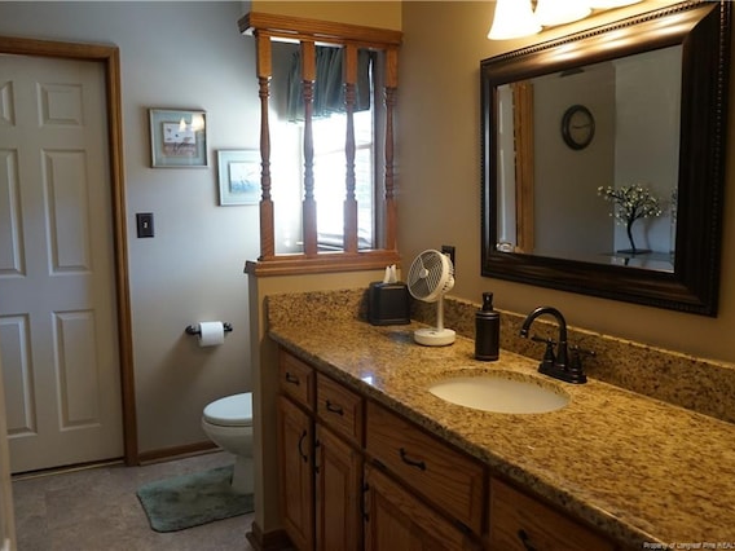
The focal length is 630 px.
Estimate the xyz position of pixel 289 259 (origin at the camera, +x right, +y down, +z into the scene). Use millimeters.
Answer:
(-294, -61, 2381)

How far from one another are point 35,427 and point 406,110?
94.8 inches

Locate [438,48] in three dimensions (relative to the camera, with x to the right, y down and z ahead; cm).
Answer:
(25, -81, 226)

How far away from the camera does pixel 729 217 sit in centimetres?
134

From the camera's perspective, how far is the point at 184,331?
10.9ft

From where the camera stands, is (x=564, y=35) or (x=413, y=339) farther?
(x=413, y=339)

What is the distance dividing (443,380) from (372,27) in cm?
142

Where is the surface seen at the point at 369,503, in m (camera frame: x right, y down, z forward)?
(0.01, 0.61, 1.71)

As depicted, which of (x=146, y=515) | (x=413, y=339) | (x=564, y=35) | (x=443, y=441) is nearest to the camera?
(x=443, y=441)

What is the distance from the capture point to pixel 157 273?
324cm

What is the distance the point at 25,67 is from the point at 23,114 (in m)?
0.22

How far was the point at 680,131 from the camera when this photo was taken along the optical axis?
4.66 feet

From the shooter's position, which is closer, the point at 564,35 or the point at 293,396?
the point at 564,35

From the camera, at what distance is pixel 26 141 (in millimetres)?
3025

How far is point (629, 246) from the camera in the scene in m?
1.57

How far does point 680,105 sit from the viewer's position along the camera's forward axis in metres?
1.42

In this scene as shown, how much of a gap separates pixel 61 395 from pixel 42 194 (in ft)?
3.31

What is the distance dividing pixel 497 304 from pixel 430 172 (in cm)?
59

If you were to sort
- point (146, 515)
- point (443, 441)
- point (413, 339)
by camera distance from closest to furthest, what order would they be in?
point (443, 441), point (413, 339), point (146, 515)

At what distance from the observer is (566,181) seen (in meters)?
1.77

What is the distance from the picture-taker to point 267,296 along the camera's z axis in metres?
2.35

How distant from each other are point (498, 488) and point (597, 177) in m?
0.86

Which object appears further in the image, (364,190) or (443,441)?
(364,190)
